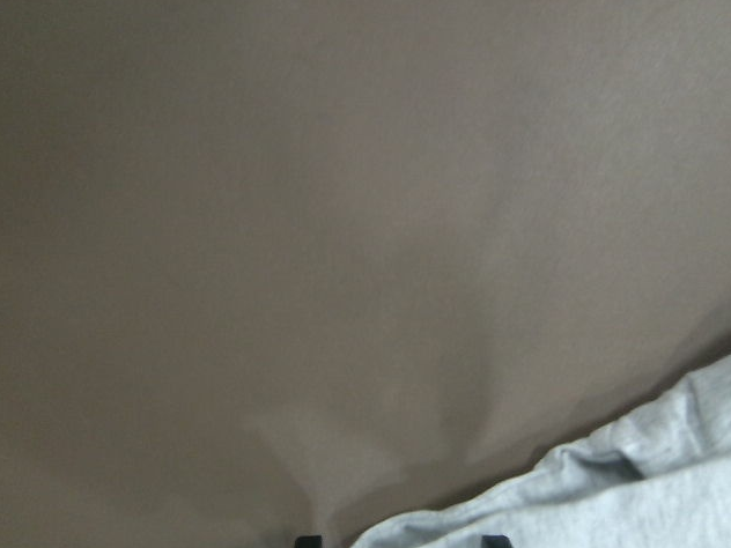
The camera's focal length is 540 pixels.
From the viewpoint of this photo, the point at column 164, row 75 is 0.14 meters away.
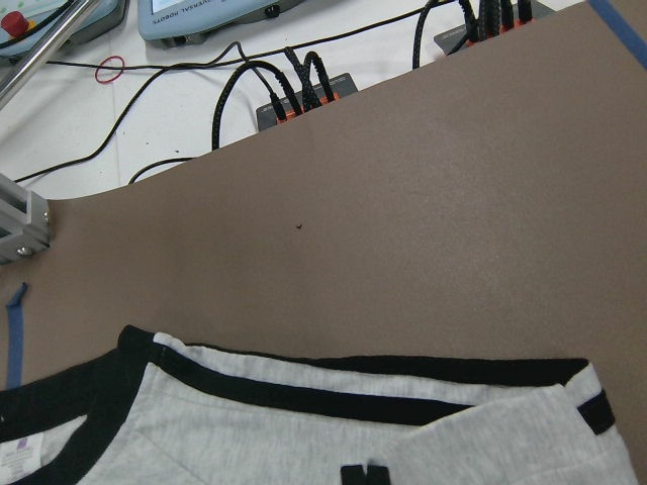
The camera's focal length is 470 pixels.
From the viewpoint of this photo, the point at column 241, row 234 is 0.28 meters away.
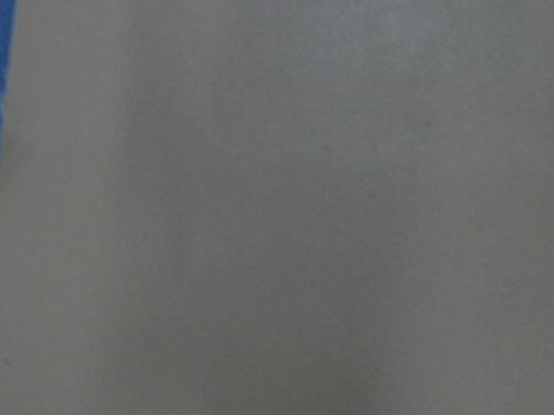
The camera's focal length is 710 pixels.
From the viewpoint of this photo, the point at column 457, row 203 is 0.30 meters away.
